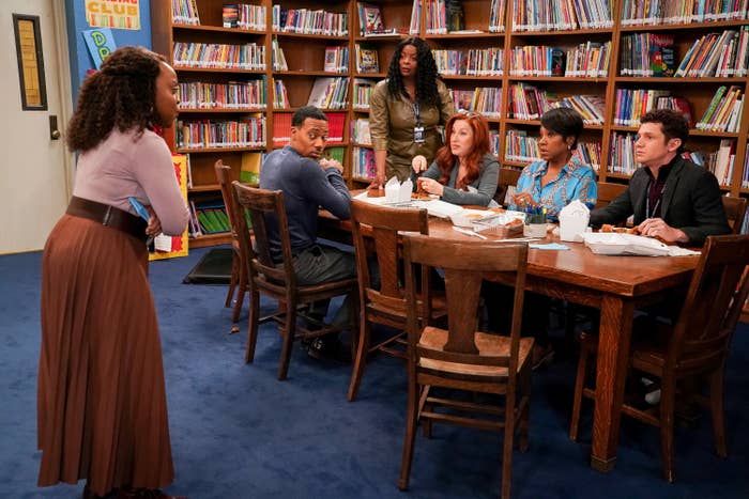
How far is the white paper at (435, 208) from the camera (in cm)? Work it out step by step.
Endpoints: (413, 202), (464, 209)
True size ≈ 24.9 cm
Size in the image = √((464 − 413)² + (209 − 202)²) = 51 px
Focal length ≈ 700 px
Depth = focal length × true size / size in the image = 700 × 24.9 / 51 = 341.8 cm
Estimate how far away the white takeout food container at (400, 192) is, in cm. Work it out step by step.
Endpoints: (384, 190), (413, 190)
True size ≈ 14.1 cm
Size in the image = 413 − 384 = 29 px
Depth = focal length × true size / size in the image = 700 × 14.1 / 29 = 340.3 cm
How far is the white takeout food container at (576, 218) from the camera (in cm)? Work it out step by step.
Endpoints: (574, 200), (574, 242)
True size ≈ 17.4 cm
Size in the image = 242 − 200 = 42 px
Depth = focal length × true size / size in the image = 700 × 17.4 / 42 = 290.0 cm
